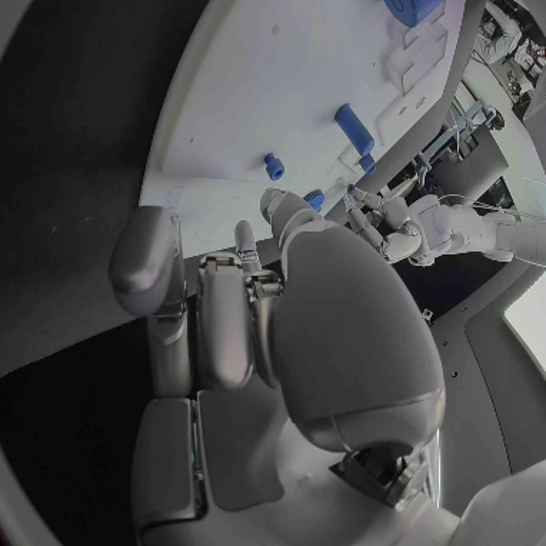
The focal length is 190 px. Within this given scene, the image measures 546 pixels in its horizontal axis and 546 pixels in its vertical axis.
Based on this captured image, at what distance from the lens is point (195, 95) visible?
6.8 centimetres

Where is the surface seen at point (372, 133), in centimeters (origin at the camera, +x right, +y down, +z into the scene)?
(13.7, -15.6, 21.6)

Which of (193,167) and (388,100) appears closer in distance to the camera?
(193,167)

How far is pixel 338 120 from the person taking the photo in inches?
5.19

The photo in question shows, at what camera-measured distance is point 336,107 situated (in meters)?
0.125

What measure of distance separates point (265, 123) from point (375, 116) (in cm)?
17.4

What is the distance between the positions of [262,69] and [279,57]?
10mm

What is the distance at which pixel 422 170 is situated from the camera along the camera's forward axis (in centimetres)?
105.7

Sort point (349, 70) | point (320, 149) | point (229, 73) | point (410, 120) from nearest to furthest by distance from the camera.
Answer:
point (229, 73)
point (349, 70)
point (320, 149)
point (410, 120)

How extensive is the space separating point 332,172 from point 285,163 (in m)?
0.136

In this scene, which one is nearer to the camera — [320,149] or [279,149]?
[279,149]

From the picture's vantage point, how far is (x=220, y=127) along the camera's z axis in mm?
92

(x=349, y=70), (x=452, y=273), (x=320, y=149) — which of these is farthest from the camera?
(x=452, y=273)

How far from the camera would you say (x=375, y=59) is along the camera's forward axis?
10.6 centimetres

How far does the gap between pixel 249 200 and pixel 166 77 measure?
133 millimetres

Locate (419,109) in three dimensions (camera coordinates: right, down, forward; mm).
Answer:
(235, -213, 207)

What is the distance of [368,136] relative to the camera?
12.1 centimetres

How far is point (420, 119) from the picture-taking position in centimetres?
27.6

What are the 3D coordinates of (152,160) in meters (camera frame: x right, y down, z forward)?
(-0.075, -0.052, 0.097)

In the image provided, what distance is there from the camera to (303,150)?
153 millimetres

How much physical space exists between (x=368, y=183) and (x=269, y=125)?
43.7cm

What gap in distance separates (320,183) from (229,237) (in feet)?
0.484

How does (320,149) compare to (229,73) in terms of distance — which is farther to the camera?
(320,149)
